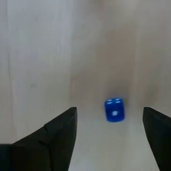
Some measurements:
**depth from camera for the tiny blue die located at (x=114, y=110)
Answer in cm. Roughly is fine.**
12 centimeters

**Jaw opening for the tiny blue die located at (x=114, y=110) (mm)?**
14 millimeters

